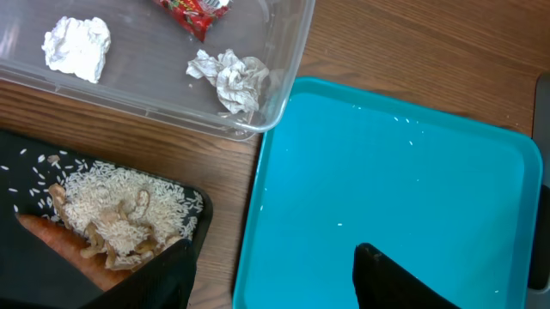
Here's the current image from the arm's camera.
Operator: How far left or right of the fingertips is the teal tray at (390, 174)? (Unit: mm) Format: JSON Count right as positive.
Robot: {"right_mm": 148}
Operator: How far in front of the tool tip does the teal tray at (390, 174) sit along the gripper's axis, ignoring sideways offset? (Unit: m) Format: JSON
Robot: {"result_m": 0.24}
